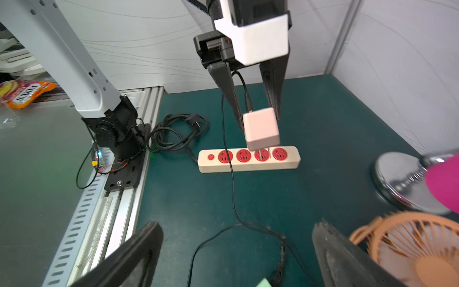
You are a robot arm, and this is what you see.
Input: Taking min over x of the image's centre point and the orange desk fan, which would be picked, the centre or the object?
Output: the centre
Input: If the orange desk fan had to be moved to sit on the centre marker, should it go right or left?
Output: left
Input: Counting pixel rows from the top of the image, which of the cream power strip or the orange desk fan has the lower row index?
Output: the cream power strip
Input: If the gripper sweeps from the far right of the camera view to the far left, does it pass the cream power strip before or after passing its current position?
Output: before
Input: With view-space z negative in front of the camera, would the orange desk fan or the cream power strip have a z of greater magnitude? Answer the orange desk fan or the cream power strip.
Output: the cream power strip
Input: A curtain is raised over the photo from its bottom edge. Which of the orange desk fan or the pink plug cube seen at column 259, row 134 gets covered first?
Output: the orange desk fan
